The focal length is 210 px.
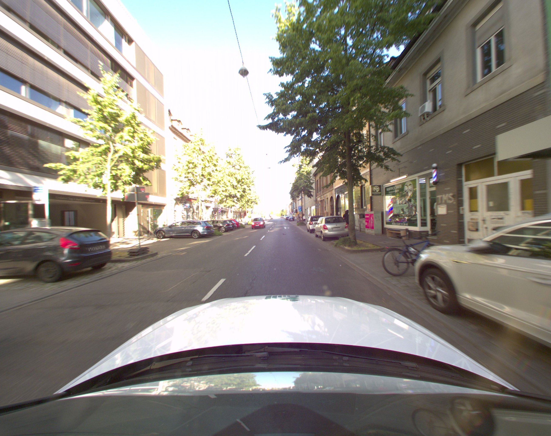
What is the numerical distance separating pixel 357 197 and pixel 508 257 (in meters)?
16.1

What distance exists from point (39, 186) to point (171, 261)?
30.4 feet

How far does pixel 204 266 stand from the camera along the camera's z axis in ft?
21.6

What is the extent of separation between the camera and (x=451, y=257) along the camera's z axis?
9.71ft

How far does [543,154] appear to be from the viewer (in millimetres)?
4722

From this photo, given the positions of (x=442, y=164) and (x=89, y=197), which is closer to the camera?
(x=442, y=164)

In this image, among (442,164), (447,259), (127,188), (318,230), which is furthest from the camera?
(318,230)

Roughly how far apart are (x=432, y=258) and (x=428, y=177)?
844 cm

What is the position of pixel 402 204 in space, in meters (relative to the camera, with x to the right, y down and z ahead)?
(11.65, -1.12, 19.55)

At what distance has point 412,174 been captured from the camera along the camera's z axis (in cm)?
1025

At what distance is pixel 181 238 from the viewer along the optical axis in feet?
53.2

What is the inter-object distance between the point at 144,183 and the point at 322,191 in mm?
26301

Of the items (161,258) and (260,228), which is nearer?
(161,258)

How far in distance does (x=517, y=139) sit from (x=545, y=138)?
492 millimetres

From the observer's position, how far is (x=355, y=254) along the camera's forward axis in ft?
25.5

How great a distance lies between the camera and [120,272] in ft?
21.4

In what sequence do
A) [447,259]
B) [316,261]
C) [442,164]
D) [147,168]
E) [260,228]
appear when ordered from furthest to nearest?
1. [260,228]
2. [147,168]
3. [442,164]
4. [316,261]
5. [447,259]

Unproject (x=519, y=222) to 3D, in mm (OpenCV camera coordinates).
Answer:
(2627, 59, 2256)

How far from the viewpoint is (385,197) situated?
13032 millimetres

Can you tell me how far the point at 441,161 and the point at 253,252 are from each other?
28.3 feet

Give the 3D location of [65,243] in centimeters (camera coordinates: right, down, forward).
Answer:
(-589, 71, 567)

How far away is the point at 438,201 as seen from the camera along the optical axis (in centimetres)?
862

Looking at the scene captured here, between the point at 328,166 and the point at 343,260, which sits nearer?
the point at 343,260
